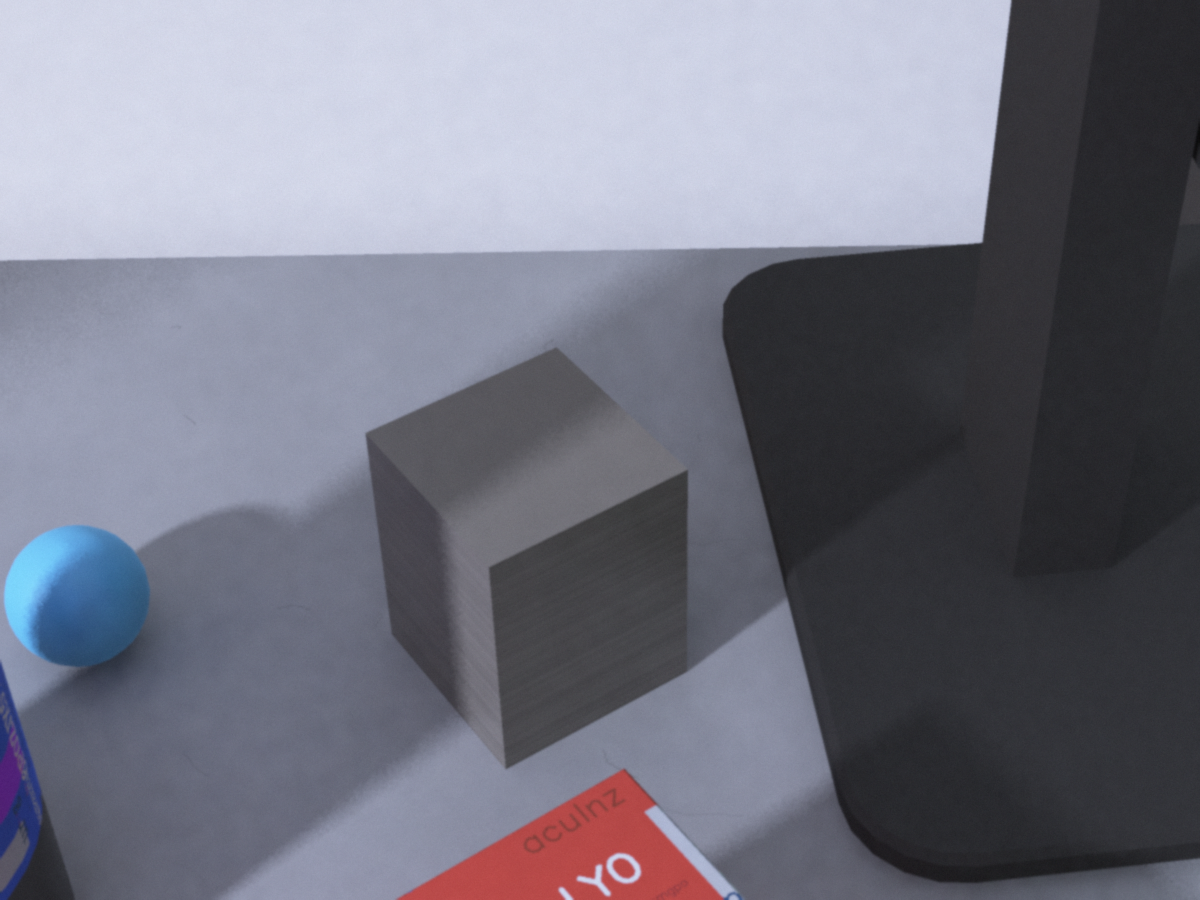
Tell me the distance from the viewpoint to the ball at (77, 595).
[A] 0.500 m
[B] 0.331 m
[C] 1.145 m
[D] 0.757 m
A
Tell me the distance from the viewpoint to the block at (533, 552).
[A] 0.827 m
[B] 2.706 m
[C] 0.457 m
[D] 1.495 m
C
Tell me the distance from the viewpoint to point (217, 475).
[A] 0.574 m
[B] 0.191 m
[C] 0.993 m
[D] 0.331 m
A
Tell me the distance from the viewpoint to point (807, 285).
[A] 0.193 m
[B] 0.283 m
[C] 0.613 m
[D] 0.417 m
C
